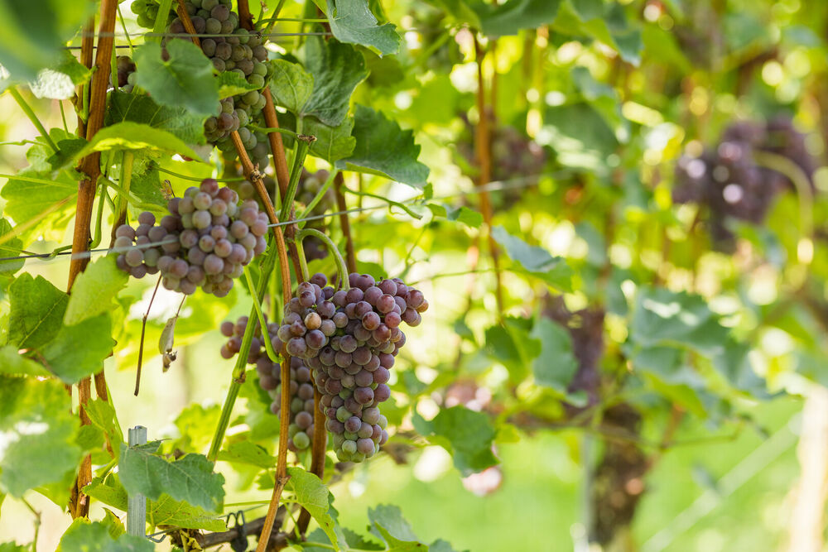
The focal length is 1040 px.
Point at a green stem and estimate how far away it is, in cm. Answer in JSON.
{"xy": [242, 355], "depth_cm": 89.6}
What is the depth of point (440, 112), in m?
1.391
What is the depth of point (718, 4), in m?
1.948
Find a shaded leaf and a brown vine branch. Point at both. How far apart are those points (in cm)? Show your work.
Shaded leaf: pixel (171, 477), depth ≈ 79.8 cm
Brown vine branch: pixel (487, 167), depth ≈ 142.0 cm
Difference across the image ≈ 41.7 cm
Depth difference = 142.0 − 79.8 = 62.2 cm
Straight-line distance = √(difference across the image² + depth difference²) = √(41.7² + 62.2²) = 74.9 cm
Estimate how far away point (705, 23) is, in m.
1.865
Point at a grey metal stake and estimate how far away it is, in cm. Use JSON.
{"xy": [137, 498], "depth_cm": 82.3}
